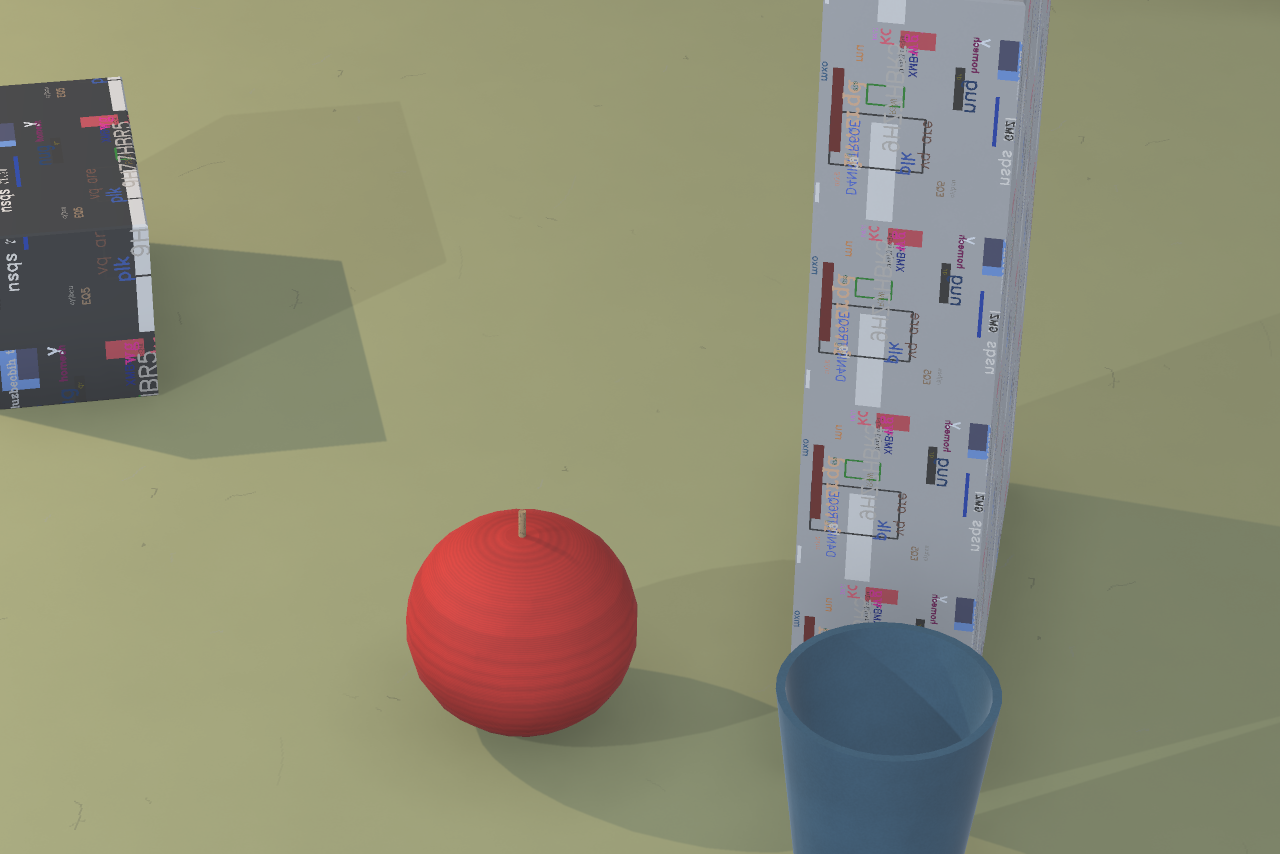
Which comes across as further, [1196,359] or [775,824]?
[1196,359]

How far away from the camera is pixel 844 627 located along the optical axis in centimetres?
126.7

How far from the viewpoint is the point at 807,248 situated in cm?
163.3

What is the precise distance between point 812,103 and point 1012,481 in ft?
0.987

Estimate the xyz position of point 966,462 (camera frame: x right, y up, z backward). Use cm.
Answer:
(10.6, -1.1, -125.8)

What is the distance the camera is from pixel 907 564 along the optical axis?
4.214ft

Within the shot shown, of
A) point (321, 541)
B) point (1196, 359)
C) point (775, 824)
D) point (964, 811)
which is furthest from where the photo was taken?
point (1196, 359)

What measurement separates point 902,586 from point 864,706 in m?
0.042

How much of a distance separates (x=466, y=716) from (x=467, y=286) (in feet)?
1.019

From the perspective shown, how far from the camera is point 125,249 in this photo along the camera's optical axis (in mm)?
1492

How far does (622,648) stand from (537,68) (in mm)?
488

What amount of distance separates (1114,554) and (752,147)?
0.327m

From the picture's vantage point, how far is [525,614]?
1313 millimetres

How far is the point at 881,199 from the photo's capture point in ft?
3.966

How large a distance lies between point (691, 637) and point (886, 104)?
0.285 metres

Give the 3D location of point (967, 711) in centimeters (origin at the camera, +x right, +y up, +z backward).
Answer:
(10.6, -9.2, -126.3)

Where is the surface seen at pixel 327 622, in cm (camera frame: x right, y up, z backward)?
(-11.4, -7.1, -141.2)

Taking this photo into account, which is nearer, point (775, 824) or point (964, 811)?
point (964, 811)

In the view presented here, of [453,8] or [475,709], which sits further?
[453,8]

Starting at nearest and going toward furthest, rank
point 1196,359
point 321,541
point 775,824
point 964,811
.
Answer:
point 964,811 < point 775,824 < point 321,541 < point 1196,359

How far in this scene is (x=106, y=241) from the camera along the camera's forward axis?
148.8 cm

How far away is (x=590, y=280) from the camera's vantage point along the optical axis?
160.9 cm

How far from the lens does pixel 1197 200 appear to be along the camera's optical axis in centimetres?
167.2
